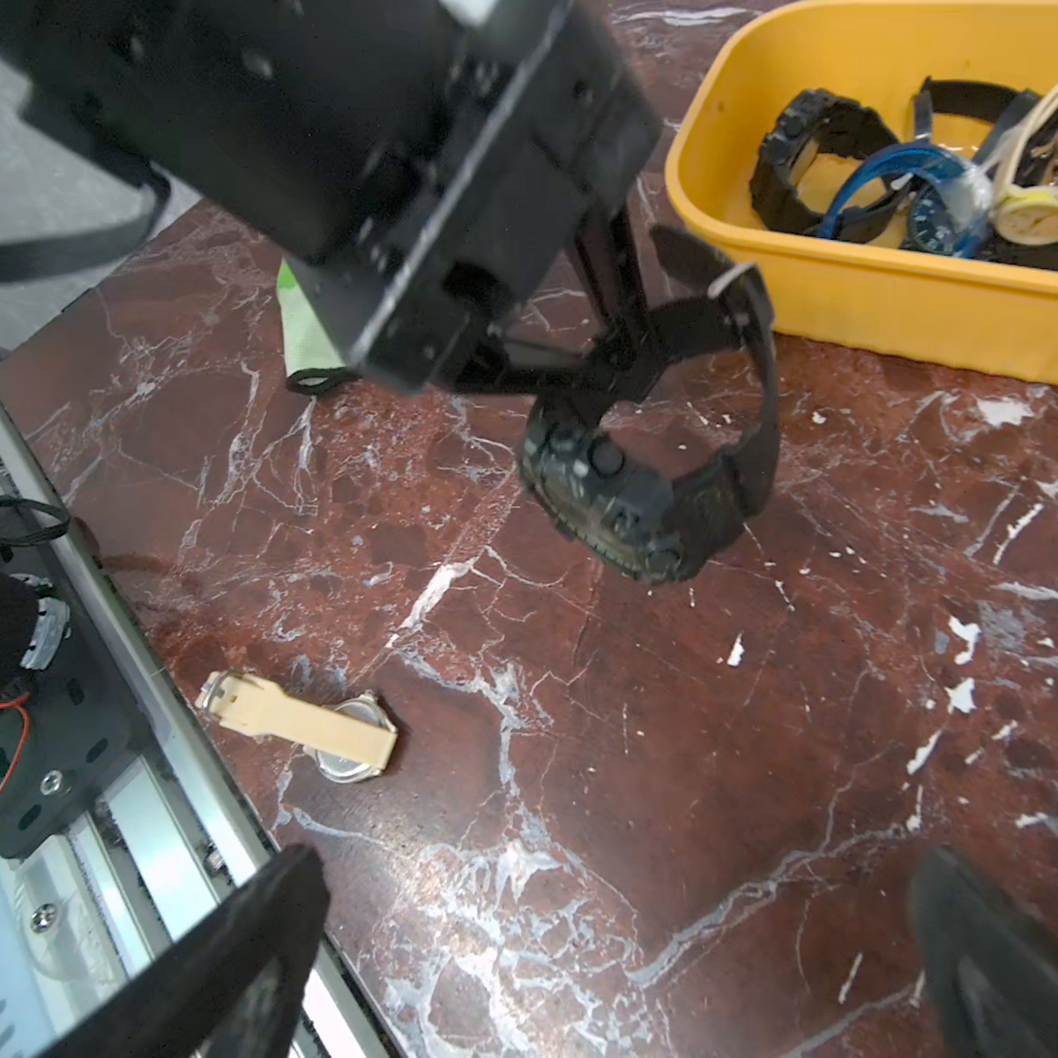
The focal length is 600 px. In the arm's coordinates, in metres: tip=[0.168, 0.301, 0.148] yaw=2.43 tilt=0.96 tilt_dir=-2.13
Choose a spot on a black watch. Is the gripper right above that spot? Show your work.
Black watch: pixel (823, 122)
Where the gripper would land: (694, 872)
Gap right in the image ≈ 0.086 m
Gap up in the image ≈ 0.314 m
Image right, in the arm's axes = (cos(yaw), sin(yaw)) = (cos(2.43), sin(2.43)) = (-0.757, 0.653)
Image up, in the arm's axes = (-sin(yaw), cos(yaw)) = (-0.653, -0.757)
Move = gap right × image right + gap up × image up = 0.086 × (-0.757, 0.653) + 0.314 × (-0.653, -0.757) = (-0.270, -0.182) m
Target = tip + move = (0.168, 0.301) + (-0.270, -0.182) = (-0.102, 0.119) m
Distance to move = √((-0.270)² + (-0.182)²) = 0.326 m
Lined up (within 0.02 m)? 0.326 ≥ 0.02, so no
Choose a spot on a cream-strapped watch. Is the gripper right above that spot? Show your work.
Cream-strapped watch: pixel (1040, 214)
Where the gripper would land: (694, 872)
Gap right in the image ≈ 0.165 m
Gap up in the image ≈ 0.235 m
Image right, in the arm's axes = (cos(yaw), sin(yaw)) = (cos(2.43), sin(2.43)) = (-0.757, 0.653)
Image up, in the arm's axes = (-sin(yaw), cos(yaw)) = (-0.653, -0.757)
Move = gap right × image right + gap up × image up = 0.165 × (-0.757, 0.653) + 0.235 × (-0.653, -0.757) = (-0.278, -0.070) m
Target = tip + move = (0.168, 0.301) + (-0.278, -0.070) = (-0.110, 0.231) m
Distance to move = √((-0.278)² + (-0.070)²) = 0.287 m
Lined up (within 0.02 m)? 0.287 ≥ 0.02, so no
